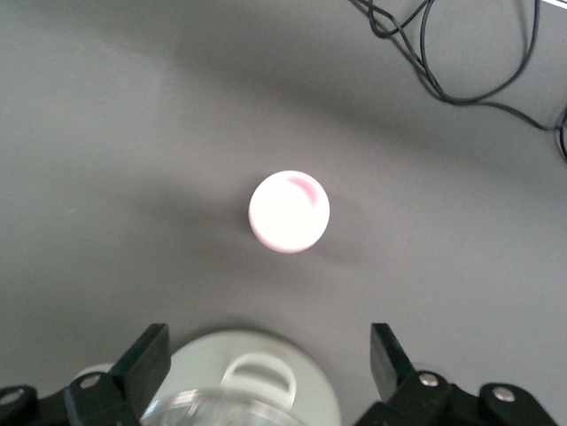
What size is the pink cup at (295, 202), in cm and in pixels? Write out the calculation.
True size ≈ 9.1 cm
Edge pixels: (262, 243), (315, 180)
Apparent size = √((315 − 262)² + (243 − 180)²) = 82 px
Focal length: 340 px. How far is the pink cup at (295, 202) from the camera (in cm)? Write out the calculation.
Depth = focal length × true size ÷ apparent size = 340 × 9.1 ÷ 82 = 37.7 cm
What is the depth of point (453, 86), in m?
0.387
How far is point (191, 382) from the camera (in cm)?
33.2
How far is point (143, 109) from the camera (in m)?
0.406
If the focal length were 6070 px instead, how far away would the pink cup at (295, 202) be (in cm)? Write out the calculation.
Depth = focal length × true size ÷ apparent size = 6070 × 9.1 ÷ 82 = 673.6 cm
